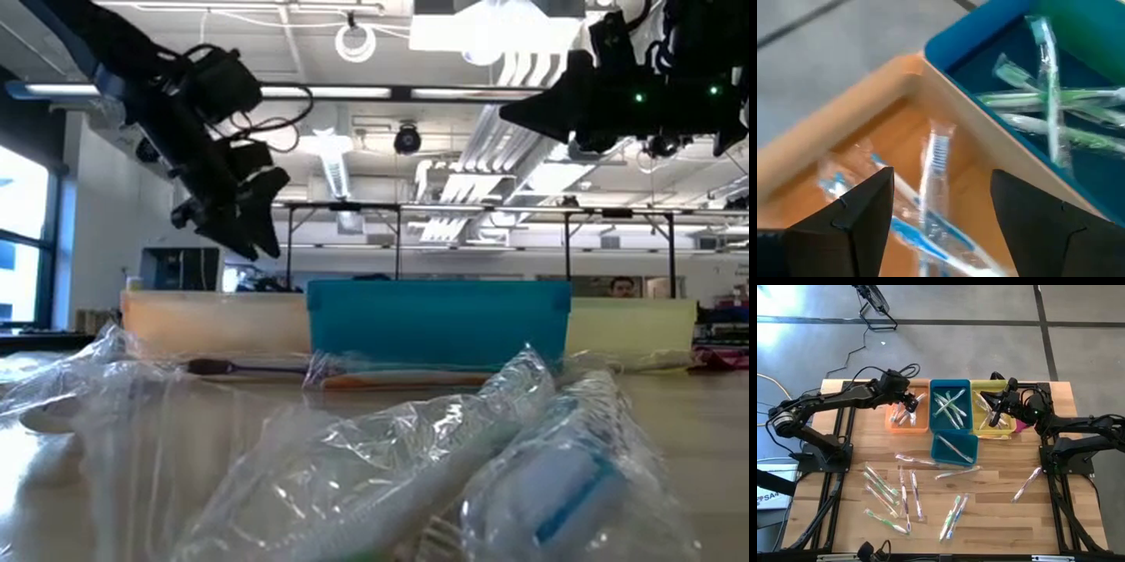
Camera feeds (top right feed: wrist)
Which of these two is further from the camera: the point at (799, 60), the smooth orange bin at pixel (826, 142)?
the point at (799, 60)
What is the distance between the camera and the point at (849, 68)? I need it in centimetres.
132.9cm
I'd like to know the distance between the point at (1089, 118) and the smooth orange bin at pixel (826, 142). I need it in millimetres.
256mm
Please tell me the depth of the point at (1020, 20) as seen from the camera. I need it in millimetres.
307mm
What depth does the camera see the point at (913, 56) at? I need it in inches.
8.4in
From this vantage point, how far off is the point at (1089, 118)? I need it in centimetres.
25.8cm
